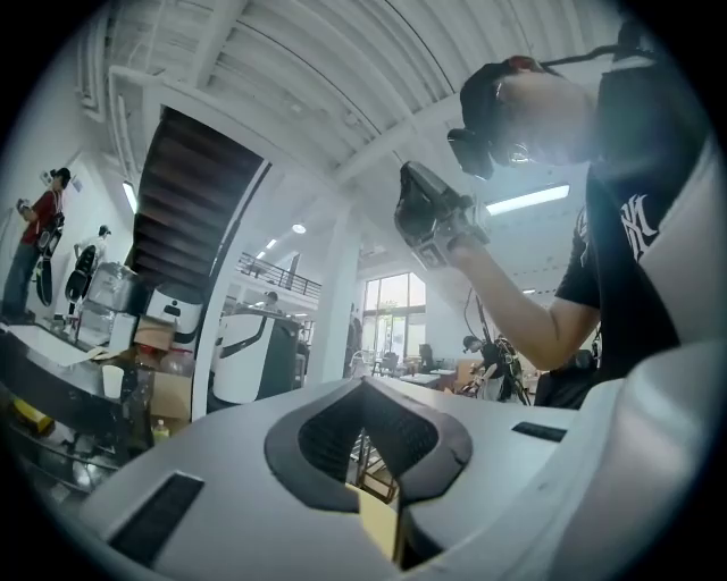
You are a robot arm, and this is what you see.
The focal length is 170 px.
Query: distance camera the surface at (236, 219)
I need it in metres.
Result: Somewhere near 1.610 m.
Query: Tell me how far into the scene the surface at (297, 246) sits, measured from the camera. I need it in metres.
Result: The surface at (297, 246) sits about 6.777 m away.
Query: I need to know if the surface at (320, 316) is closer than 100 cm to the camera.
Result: no
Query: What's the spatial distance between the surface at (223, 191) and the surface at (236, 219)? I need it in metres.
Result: Close to 0.353 m.
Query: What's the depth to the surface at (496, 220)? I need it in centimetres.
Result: 187.9 cm, roughly.
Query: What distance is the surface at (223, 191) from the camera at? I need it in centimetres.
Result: The surface at (223, 191) sits about 134.0 cm away.
